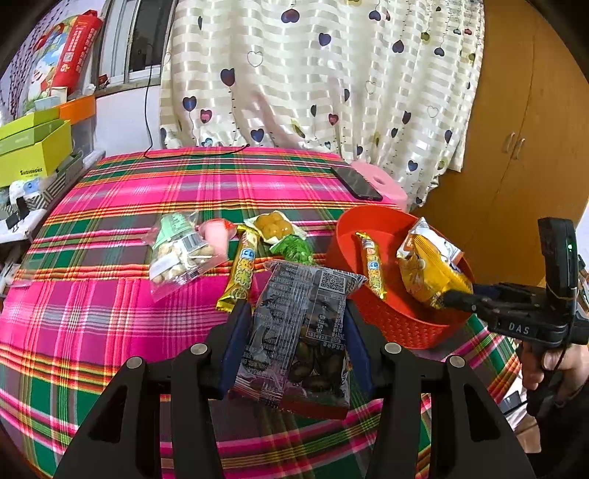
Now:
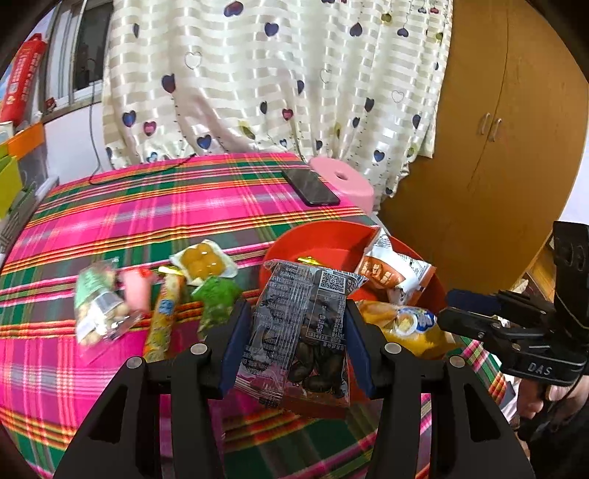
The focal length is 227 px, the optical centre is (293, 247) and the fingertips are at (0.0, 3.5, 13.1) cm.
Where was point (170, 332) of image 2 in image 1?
[251, 275]
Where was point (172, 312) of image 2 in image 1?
[253, 259]
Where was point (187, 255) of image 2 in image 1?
[261, 220]
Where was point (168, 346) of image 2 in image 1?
[250, 286]
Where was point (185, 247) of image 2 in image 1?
[256, 214]
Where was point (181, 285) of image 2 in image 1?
[258, 241]
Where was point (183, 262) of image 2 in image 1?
[257, 225]
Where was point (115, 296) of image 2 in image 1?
[202, 238]
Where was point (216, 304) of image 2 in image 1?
[300, 251]
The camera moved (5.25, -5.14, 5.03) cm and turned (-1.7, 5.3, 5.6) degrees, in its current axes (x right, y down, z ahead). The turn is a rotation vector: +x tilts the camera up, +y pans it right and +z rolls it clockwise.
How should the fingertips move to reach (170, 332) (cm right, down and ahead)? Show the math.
Same point in image 1: (251, 275)
Lens distortion: too large to triangulate
Depth by eye ≈ 17.7 cm
Right of the camera ≈ -11.4 cm
Down from the camera ≈ 7.9 cm
From the fingertips = (right, down, depth) - fingertips = (-11.4, 7.9, 17.7) - (0.0, 3.5, 13.1) = (-11.4, 4.4, 4.6) cm
Would closing now pinch that exact spot? no
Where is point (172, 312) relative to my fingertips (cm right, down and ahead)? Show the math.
Same point in image 1: (253, 259)
Lens distortion: too large to triangulate
Depth by eye ≈ 19.3 cm
Right of the camera ≈ -11.7 cm
Down from the camera ≈ 6.3 cm
From the fingertips = (right, down, depth) - fingertips = (-11.7, 6.3, 19.3) - (0.0, 3.5, 13.1) = (-11.7, 2.8, 6.2) cm
Would closing now pinch that exact spot? no
